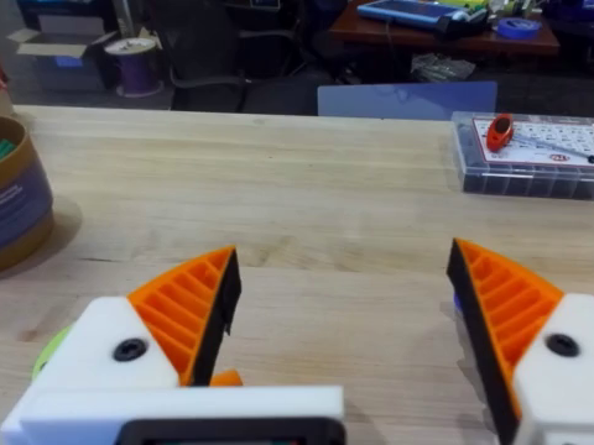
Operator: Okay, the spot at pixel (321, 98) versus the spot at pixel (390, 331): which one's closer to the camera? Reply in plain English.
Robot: It looks like the spot at pixel (390, 331) is nearer.
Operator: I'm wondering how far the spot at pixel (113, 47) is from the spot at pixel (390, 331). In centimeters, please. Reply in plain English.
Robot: Around 317.7 cm, point to point.
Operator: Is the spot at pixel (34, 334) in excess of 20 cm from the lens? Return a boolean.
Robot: True
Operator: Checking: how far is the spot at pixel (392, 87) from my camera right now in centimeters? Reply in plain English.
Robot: Its depth is about 150.0 cm.
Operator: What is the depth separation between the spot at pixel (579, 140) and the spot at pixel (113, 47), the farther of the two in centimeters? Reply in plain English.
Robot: Looks like 251.4 cm.
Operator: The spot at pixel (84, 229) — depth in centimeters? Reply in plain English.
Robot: About 46.7 cm.
